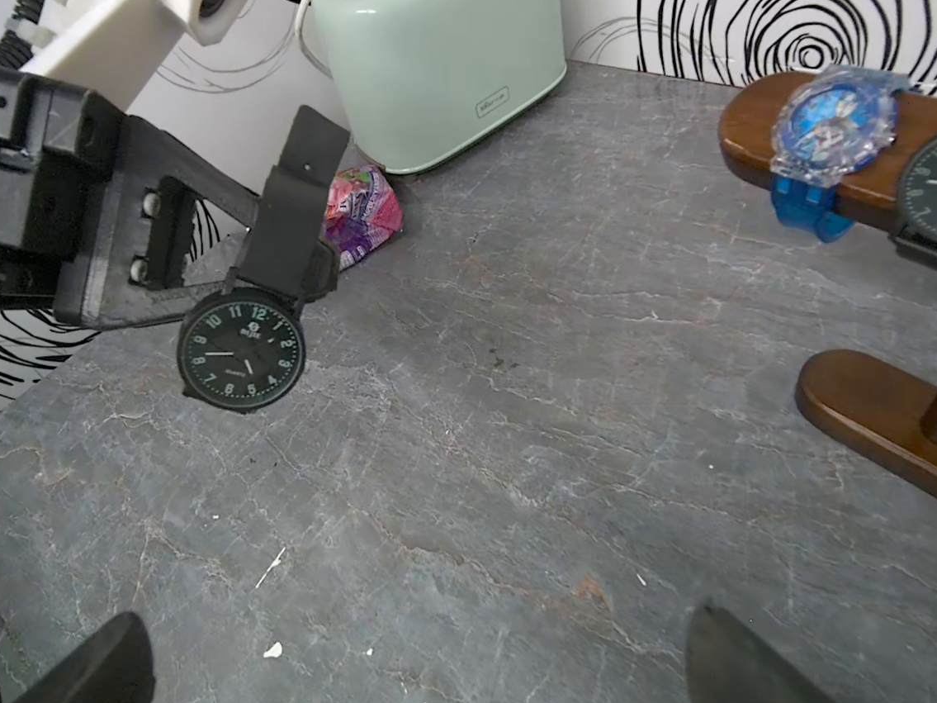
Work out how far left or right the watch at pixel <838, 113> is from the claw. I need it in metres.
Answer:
Right 0.156m.
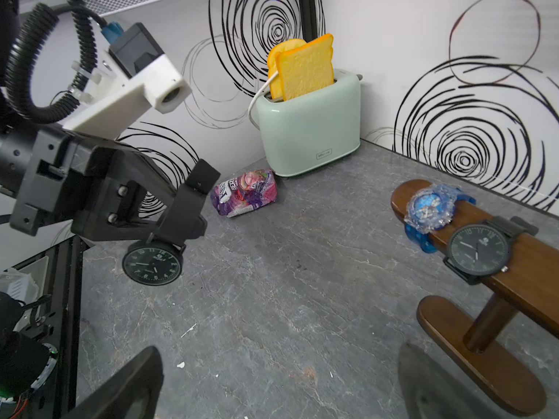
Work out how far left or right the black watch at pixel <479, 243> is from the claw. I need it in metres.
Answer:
Right 0.157m.
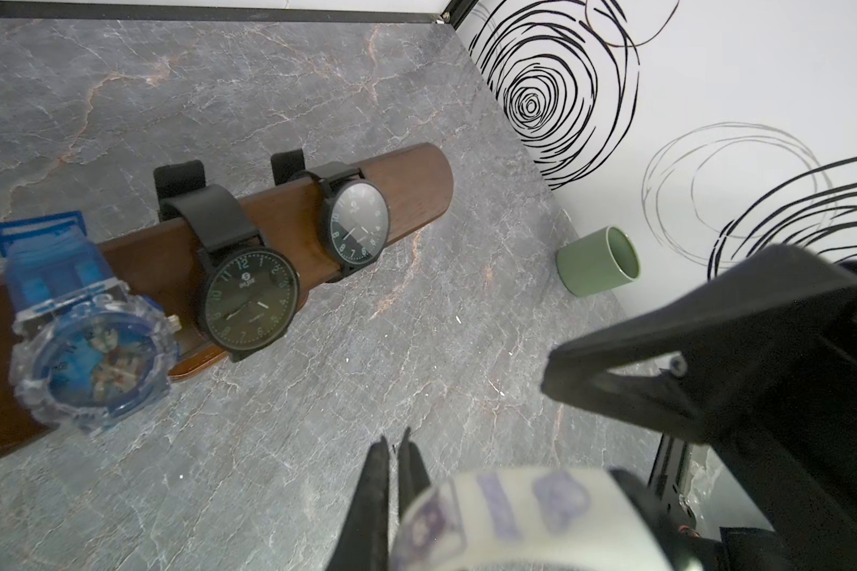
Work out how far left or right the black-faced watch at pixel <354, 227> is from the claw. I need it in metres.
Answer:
Left 0.018m.
